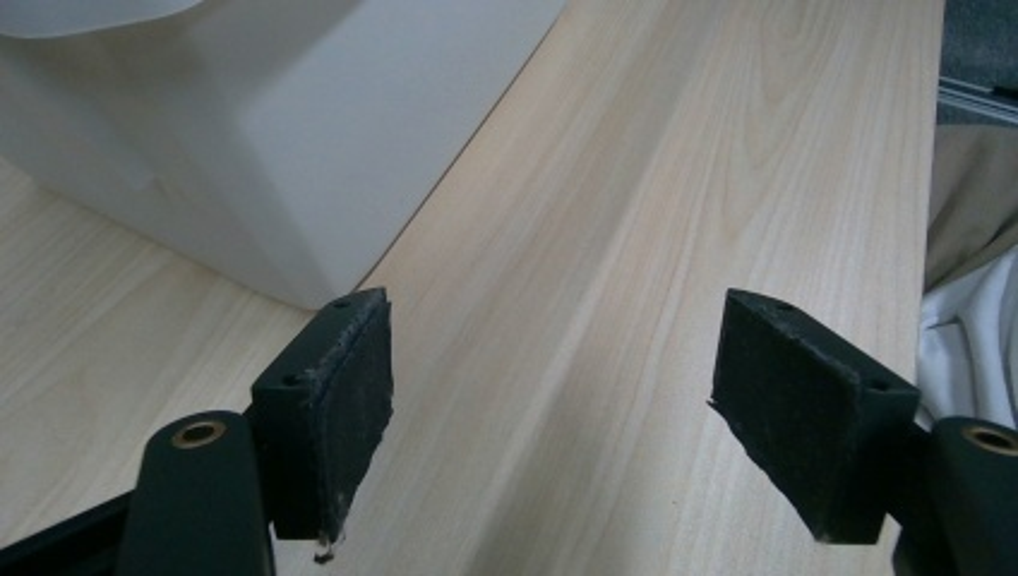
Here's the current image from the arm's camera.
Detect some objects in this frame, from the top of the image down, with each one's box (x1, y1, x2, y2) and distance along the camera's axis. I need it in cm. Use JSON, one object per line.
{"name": "white plastic container", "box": [0, 0, 564, 307], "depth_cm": 11.6}
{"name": "white cloth", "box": [917, 247, 1018, 430], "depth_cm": 25.4}

